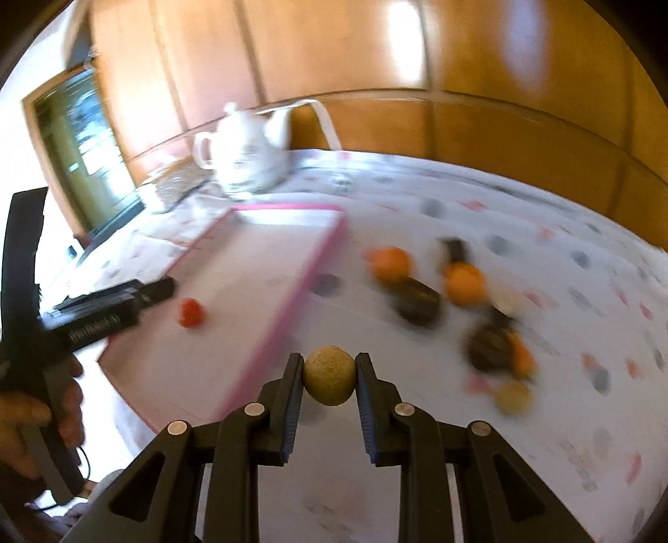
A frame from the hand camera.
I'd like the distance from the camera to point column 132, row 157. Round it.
37 in
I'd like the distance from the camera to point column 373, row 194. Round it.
14 in
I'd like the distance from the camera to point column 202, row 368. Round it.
8 in
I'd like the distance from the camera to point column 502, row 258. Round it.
10 in
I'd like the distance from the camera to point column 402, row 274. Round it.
9 in
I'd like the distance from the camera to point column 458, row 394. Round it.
6 in
